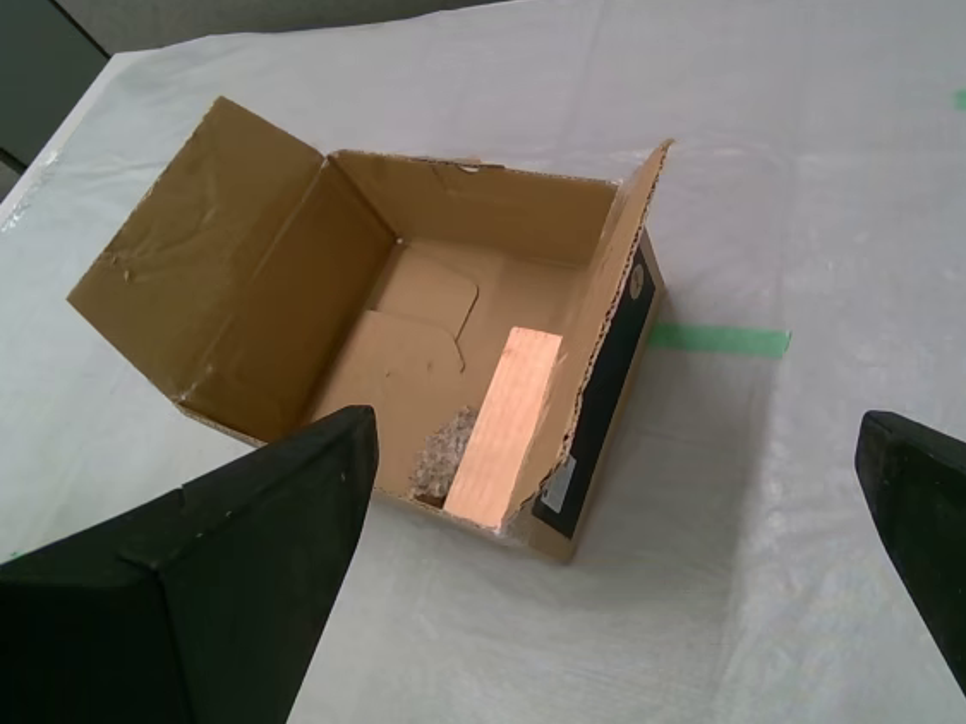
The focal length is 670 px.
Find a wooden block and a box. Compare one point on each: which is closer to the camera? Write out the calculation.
Wooden block: at (477, 500), depth ≈ 38.0 cm
Box: at (283, 285), depth ≈ 45.6 cm
Compare the depths: 38.0 < 45.6
Closer to the camera: wooden block
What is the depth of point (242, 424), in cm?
44.2
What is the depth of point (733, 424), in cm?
40.3
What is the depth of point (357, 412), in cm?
10.3
